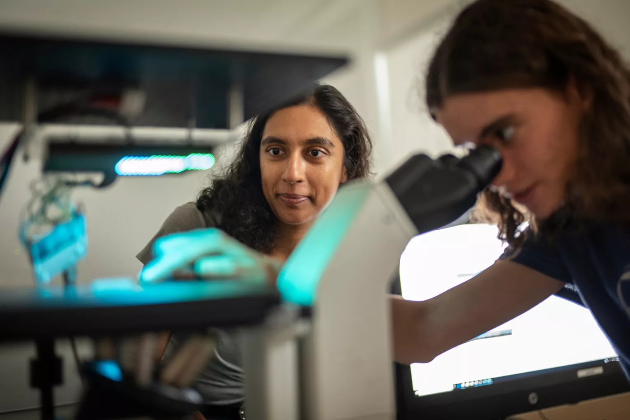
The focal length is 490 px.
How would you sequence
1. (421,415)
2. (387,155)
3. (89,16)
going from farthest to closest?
(387,155) > (89,16) > (421,415)

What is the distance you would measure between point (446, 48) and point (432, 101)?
8 centimetres

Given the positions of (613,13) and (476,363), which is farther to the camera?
(613,13)

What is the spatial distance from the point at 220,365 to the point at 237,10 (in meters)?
1.56

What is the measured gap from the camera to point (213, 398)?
873 mm

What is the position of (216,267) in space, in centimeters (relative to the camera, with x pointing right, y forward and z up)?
(-11, 52, -6)

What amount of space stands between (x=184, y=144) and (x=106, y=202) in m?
0.89

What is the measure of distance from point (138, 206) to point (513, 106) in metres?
1.02

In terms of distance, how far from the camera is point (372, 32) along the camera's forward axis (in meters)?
2.27

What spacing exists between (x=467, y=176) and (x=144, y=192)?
104cm

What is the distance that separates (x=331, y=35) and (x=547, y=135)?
1683 millimetres

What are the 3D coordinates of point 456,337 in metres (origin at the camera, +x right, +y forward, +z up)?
(0.24, 0.82, -0.21)

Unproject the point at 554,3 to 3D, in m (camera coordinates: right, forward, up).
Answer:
(0.35, 0.71, 0.30)

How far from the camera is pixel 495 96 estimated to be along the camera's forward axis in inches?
24.6

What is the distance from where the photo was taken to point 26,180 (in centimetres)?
111

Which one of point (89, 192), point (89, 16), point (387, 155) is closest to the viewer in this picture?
point (89, 192)

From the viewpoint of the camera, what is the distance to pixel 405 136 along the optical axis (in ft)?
7.05

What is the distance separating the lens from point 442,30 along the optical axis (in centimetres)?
80

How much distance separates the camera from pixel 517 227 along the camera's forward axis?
3.02ft

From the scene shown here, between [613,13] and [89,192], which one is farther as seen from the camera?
[613,13]

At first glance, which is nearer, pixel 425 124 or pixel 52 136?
pixel 52 136

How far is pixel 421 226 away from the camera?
19.0 inches

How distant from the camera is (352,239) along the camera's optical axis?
0.46 m
